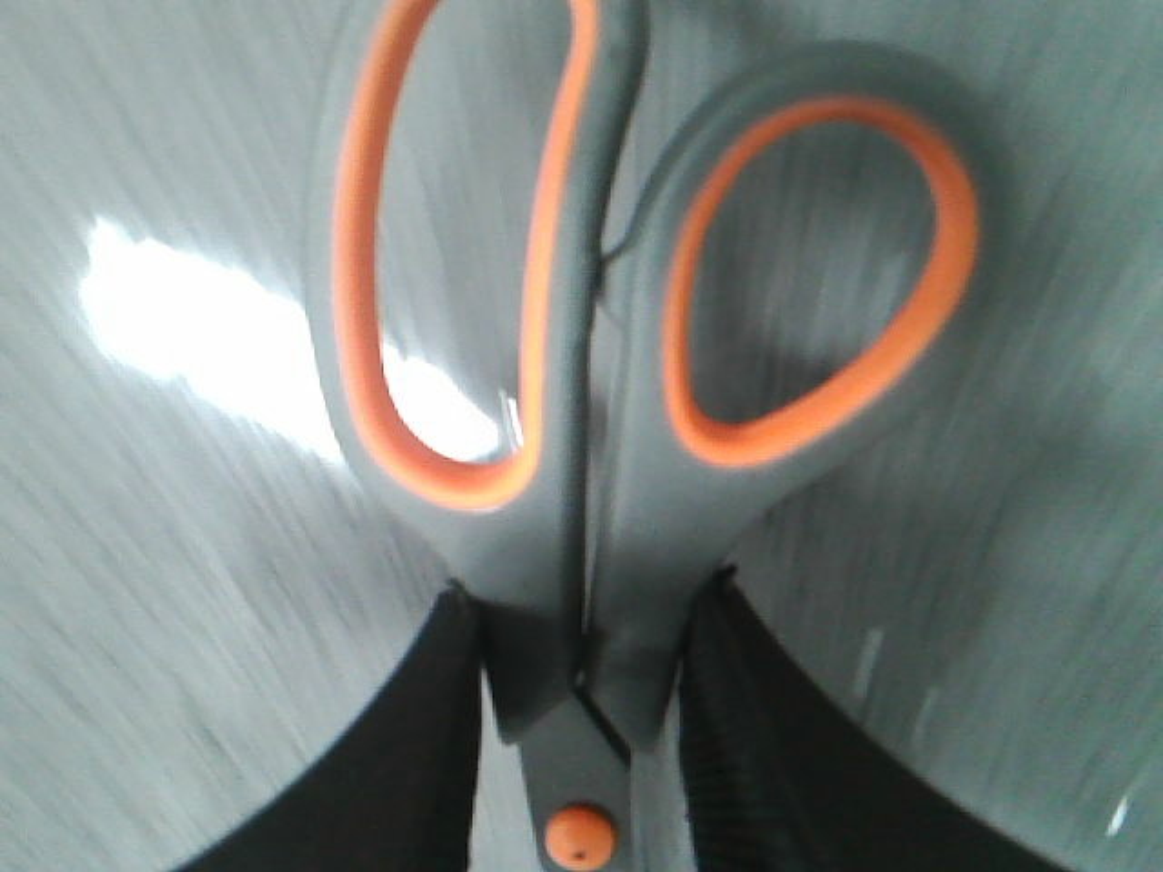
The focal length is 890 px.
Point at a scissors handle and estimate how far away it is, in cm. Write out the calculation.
Location: (693, 476)
Edge pixels: (610, 264), (846, 454)
Apparent size = sqrt((846 - 610)^2 + (454 - 264)^2) = 303 px
Physical size ≈ 3.3 cm
Depth = focal length * physical size / apparent size = 890 * 3.3 / 303 = 9.7 cm
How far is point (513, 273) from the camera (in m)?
0.155
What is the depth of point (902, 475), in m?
0.159
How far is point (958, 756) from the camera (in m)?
0.165
